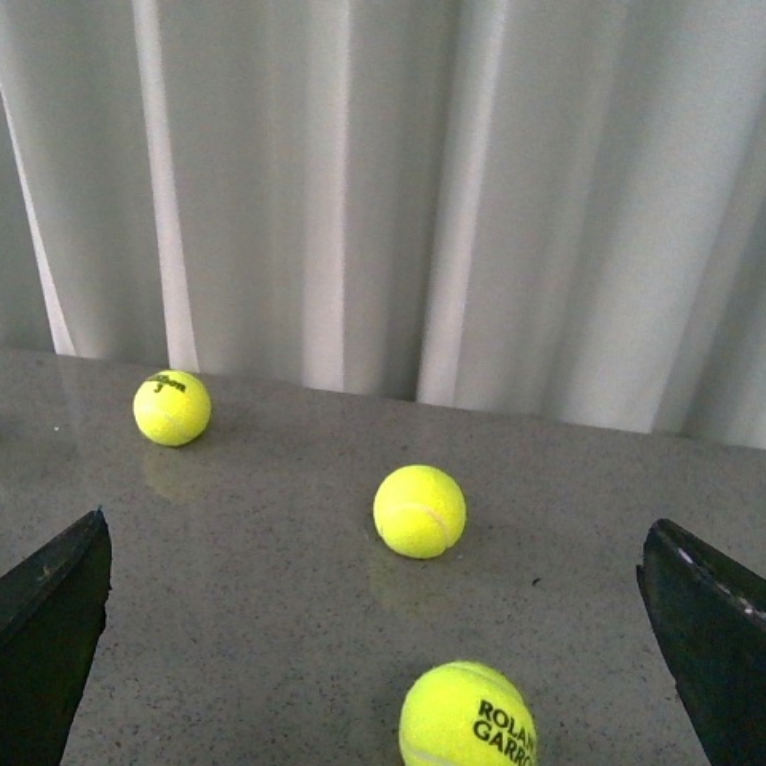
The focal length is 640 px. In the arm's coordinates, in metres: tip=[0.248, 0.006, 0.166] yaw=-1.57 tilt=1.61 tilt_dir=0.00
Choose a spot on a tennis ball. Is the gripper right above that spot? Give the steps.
Tennis ball: at (466, 717)
Going straight down, the gripper lands: below the image
Gap right in the image ≈ 0.061 m
Gap up in the image ≈ 0.114 m
Image right, in the arm's axes = (cos(yaw), sin(yaw)) = (cos(-1.57), sin(-1.57)) = (0.001, -1.000)
Image up, in the arm's axes = (-sin(yaw), cos(yaw)) = (1.000, 0.001)
Move = gap right * image right + gap up * image up = 0.061 * (0.001, -1.000) + 0.114 * (1.000, 0.001) = (0.114, -0.061) m
Goal = tip + move = (0.248, 0.006) + (0.114, -0.061) = (0.362, -0.055) m
Length of the move = sqrt(0.114^2 + (-0.061)^2) = 0.129 m
Lined up (within 0.02 m)? 0.129 >= 0.02, so no
